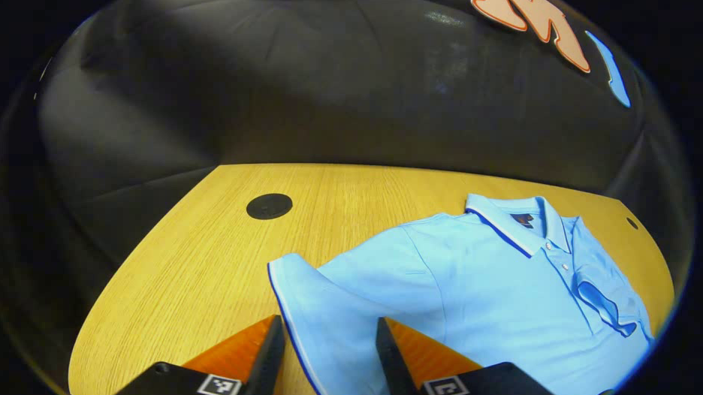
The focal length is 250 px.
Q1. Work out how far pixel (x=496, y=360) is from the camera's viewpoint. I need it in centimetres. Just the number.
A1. 10.3

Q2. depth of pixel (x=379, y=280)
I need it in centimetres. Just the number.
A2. 16.6

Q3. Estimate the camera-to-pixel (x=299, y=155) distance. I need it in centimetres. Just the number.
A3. 34.6

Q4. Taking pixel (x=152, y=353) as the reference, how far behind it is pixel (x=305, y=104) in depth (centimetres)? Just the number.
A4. 21.9

